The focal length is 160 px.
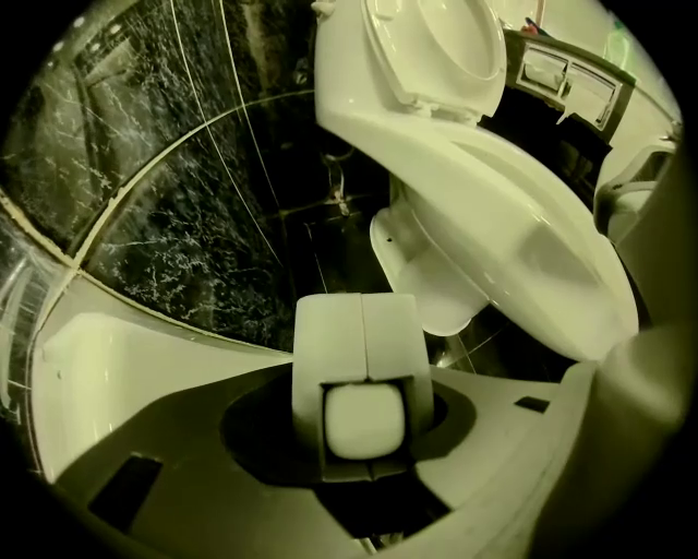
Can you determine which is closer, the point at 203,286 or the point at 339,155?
the point at 203,286

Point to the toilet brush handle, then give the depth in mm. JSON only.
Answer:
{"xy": [360, 423], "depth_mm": 58}

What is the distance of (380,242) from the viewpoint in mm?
525

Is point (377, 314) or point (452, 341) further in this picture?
point (452, 341)

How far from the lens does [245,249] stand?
213 mm

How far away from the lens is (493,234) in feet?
0.33

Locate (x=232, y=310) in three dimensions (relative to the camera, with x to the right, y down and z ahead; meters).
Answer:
(-0.113, 0.034, 0.144)

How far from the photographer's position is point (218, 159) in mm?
161

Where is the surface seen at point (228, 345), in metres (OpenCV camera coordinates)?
(-0.110, 0.064, 0.129)

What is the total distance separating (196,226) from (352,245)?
0.47 metres

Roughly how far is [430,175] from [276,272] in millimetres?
326

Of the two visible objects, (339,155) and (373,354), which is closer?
(373,354)

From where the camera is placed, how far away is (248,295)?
0.19 metres

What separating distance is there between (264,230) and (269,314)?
0.639 ft

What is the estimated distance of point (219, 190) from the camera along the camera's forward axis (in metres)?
0.16

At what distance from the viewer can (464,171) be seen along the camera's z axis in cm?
10.5

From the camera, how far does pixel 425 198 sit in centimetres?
14.8

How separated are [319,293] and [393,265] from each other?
23.4 cm
